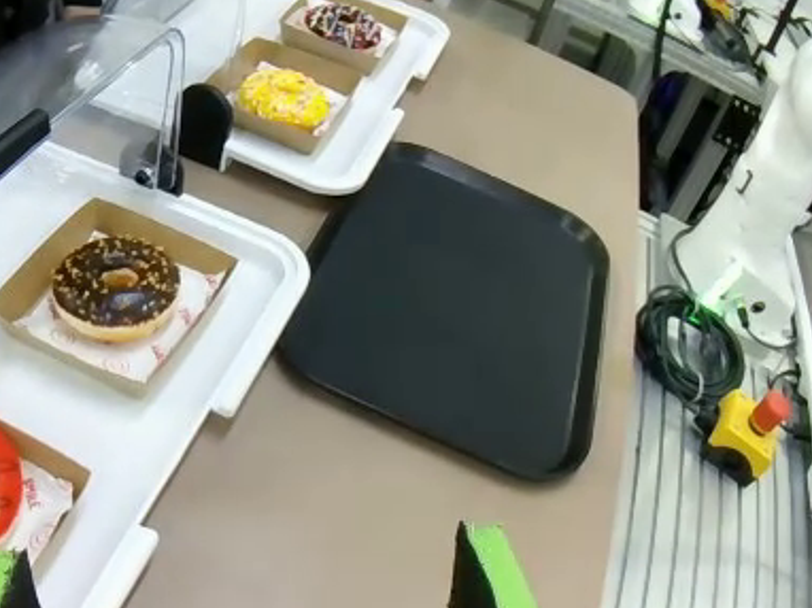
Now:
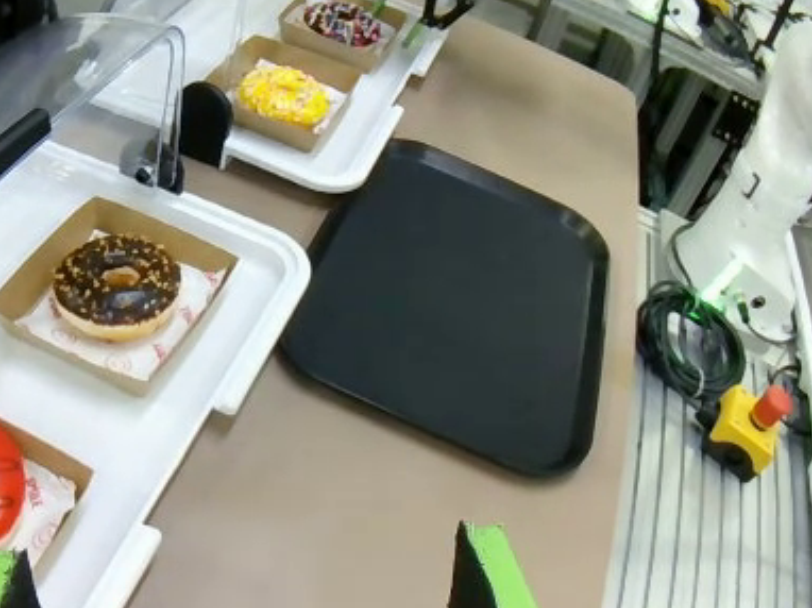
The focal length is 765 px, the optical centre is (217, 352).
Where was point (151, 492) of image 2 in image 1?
[149, 493]
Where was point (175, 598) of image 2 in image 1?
[171, 599]
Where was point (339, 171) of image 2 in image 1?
[338, 173]
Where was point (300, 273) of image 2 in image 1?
[299, 275]
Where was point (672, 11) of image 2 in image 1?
[674, 16]
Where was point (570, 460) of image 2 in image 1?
[569, 463]
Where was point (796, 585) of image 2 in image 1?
[794, 590]
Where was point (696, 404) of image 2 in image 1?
[695, 409]
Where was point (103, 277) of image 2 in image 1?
[101, 278]
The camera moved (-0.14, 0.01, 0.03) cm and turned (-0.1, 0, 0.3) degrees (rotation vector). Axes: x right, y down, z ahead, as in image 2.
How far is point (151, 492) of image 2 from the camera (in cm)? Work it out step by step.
In image 1: (149, 493)
Lens distortion: small
Without the rotation = (149, 493) rotated by (0.1, 0, -0.3) degrees = (150, 492)
Disparity in x = 150 - 151 = -1 px, too small to triangulate
Depth by eye ≈ 45.3 cm
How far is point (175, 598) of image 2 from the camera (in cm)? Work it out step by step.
In image 1: (171, 599)
Lens distortion: too large to triangulate
Depth by eye ≈ 43.0 cm
